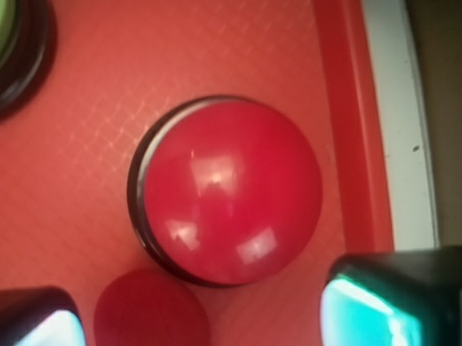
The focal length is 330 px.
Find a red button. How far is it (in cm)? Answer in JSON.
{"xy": [229, 189], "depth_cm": 11.8}
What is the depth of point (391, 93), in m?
0.174
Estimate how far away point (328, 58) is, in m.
0.159
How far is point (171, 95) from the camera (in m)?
0.156
